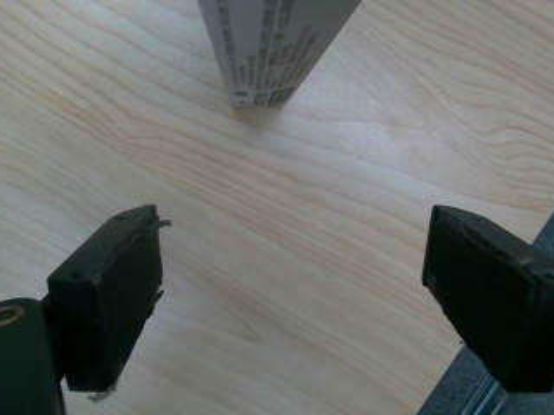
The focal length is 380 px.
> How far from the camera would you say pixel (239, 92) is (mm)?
136mm.
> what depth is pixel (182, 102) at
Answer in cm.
17.6cm.
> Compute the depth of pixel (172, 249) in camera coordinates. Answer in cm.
18.6cm.
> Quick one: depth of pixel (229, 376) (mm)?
198mm.
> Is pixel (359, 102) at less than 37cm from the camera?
Yes.
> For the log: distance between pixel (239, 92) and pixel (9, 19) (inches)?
4.7in.
